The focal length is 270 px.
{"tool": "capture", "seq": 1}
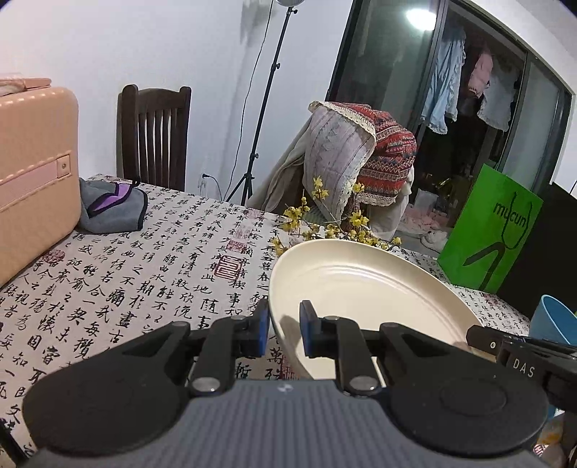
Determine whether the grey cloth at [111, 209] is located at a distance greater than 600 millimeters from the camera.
No.

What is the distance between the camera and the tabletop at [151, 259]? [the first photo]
The camera is 374 millimeters from the tabletop at [151, 259].

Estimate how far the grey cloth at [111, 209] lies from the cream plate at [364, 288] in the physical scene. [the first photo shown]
Roughly 448 millimeters.

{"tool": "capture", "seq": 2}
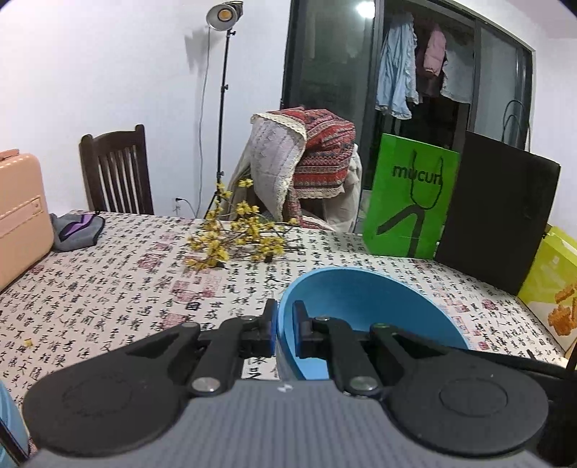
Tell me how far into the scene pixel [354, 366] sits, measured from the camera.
I'd estimate 67 millimeters.

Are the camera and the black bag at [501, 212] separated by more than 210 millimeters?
Yes.

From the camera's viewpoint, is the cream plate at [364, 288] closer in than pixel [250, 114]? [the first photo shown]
Yes.

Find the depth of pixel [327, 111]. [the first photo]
1007 millimeters or so.

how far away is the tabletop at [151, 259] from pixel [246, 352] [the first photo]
Estimated: 336 millimeters.

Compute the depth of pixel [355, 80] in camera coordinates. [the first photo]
I'd say 1659 millimeters.

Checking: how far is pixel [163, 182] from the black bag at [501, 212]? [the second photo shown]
Approximately 1597 millimeters.

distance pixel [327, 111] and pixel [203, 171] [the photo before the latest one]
It's about 834 millimeters.

